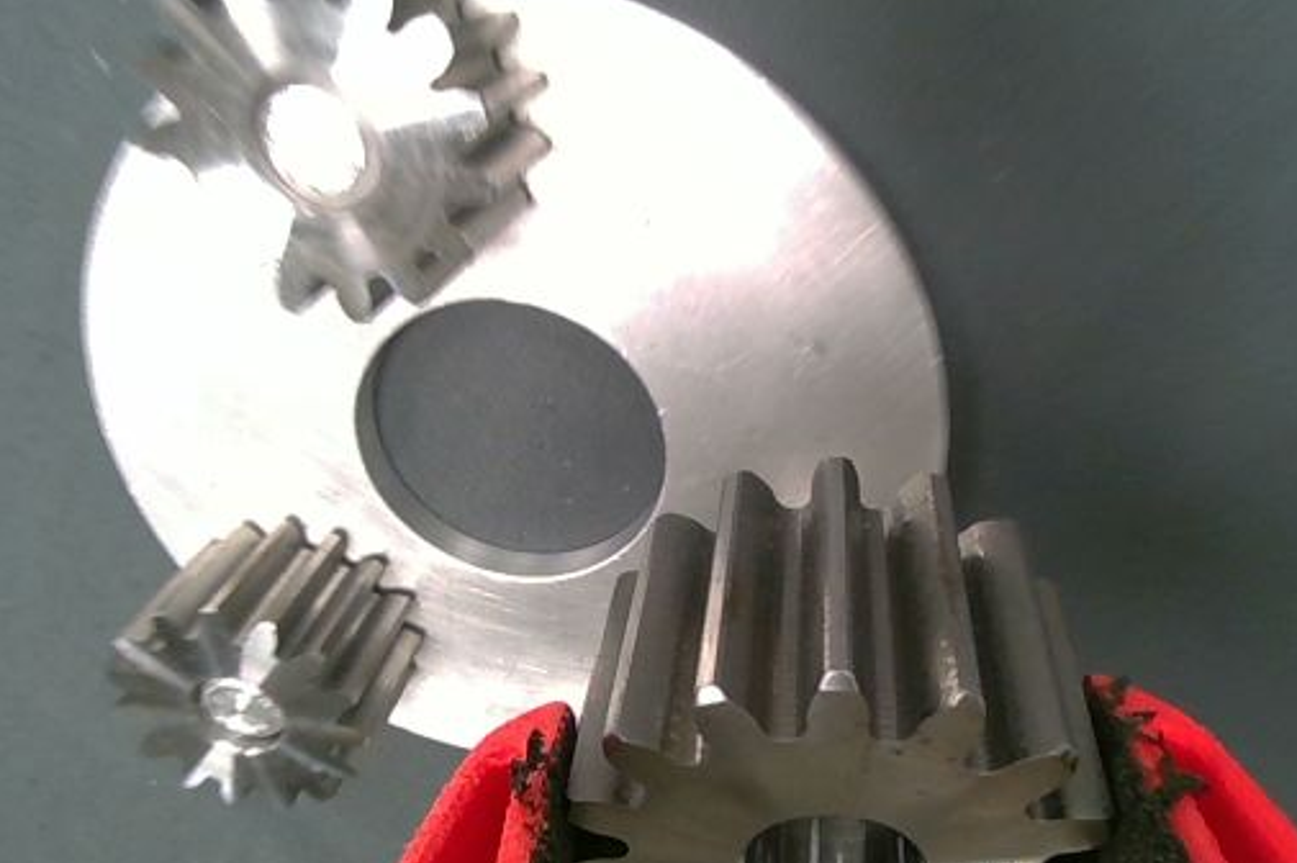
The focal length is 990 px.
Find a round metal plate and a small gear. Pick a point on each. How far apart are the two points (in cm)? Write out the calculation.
Round metal plate: at (699, 227), depth ≈ 14.4 cm
Small gear: at (273, 651), depth ≈ 15.5 cm
Offset in the image plane ≈ 9.3 cm
Depth offset = 15.5 - 14.4 = 1.1 cm
Total distance = √(offset in the image plane² + depth offset²) = √(9.3² + 1.1²) = 9.4 cm
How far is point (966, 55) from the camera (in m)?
0.14
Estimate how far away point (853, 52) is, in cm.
13.7
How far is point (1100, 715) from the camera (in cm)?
8.3
